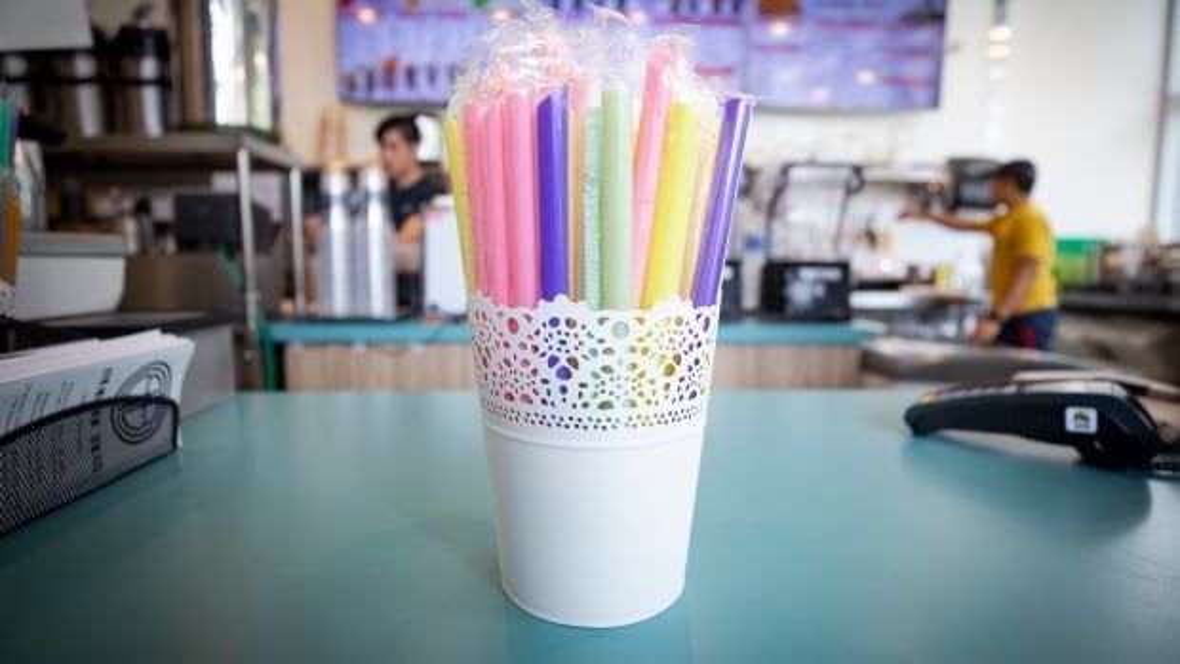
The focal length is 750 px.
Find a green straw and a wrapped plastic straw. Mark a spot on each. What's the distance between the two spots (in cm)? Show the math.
Green straw: at (615, 198), depth ≈ 30.0 cm
Wrapped plastic straw: at (651, 149), depth ≈ 30.6 cm
Difference in the image plane ≈ 2.6 cm
Depth difference = 30.6 - 30.0 = 0.6 cm
Distance = sqrt(difference in the image plane^2 + depth difference^2) = sqrt(2.6^2 + 0.6^2) = 2.7 cm
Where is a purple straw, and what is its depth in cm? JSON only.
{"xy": [552, 193], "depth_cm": 30.5}
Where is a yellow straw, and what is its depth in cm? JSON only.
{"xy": [672, 202], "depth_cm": 31.1}
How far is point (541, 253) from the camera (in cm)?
31.0
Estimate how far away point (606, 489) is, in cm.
31.6
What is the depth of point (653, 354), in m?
0.31
